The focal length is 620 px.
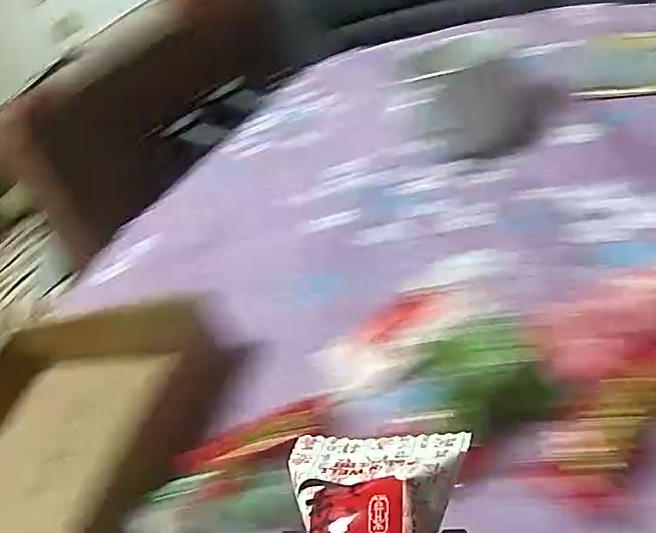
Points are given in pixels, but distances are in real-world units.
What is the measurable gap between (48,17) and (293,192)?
2.545 m

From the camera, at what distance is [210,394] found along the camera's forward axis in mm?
308

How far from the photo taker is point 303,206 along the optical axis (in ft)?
1.416

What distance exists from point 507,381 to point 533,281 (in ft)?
0.269

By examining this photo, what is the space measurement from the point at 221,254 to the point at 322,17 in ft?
4.471

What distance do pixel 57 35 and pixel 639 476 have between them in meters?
2.867

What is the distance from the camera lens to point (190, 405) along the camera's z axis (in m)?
0.293

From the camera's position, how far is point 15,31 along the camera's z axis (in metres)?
2.538

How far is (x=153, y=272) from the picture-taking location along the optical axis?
0.455 meters

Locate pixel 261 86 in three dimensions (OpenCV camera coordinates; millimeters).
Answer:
(-191, -520, 1715)

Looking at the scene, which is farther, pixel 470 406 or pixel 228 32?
pixel 228 32

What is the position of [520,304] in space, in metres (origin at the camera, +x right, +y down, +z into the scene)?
(0.083, 0.015, 0.257)

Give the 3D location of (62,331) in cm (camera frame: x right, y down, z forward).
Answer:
(-17.8, 3.7, 38.6)

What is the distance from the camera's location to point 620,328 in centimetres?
20.3

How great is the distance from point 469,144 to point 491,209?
0.074m

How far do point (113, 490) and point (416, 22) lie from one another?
1.449 m

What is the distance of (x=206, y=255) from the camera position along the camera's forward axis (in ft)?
1.433

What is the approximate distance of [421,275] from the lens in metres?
0.306

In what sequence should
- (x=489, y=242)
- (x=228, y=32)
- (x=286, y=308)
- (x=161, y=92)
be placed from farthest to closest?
(x=228, y=32)
(x=161, y=92)
(x=286, y=308)
(x=489, y=242)

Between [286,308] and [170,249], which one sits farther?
[170,249]

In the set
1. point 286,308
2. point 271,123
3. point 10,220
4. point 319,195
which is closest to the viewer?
point 286,308

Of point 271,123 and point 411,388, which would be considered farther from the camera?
point 271,123

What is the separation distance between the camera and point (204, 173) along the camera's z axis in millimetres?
592
